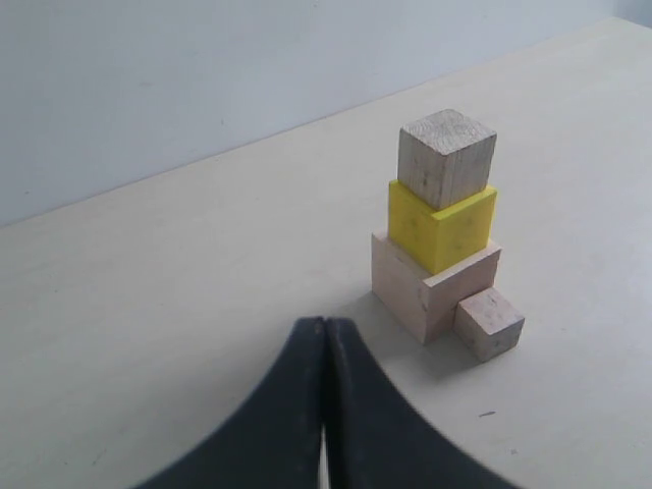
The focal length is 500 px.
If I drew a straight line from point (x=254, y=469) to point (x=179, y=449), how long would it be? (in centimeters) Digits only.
34.4
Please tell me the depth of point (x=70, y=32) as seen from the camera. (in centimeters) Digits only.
47.9
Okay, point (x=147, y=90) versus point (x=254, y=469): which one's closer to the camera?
point (x=254, y=469)
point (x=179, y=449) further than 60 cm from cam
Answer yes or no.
No.
